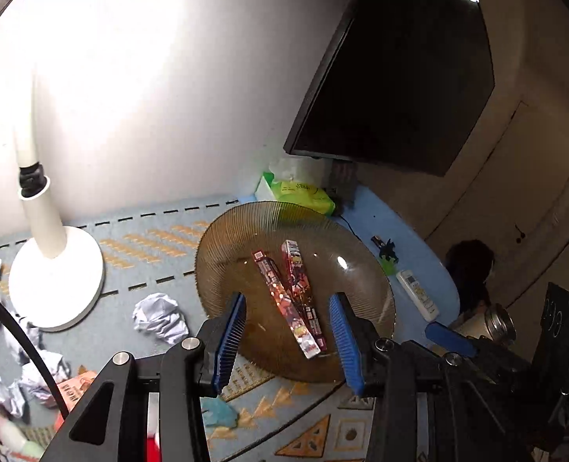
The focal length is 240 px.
What is the distance between the camera and pixel (236, 431)? roughly 18.1cm
When you look at this picture and think about how far things are from the camera, which would you say is nearer, pixel (212, 299) or pixel (318, 282)? pixel (212, 299)
Pixel (118, 405) — depth? roughly 4.2cm
Figure out whether pixel (221, 336) or pixel (306, 117) is nearer the camera. pixel (221, 336)
Guess how far pixel (276, 29) is from the lens. roughly 26.0cm
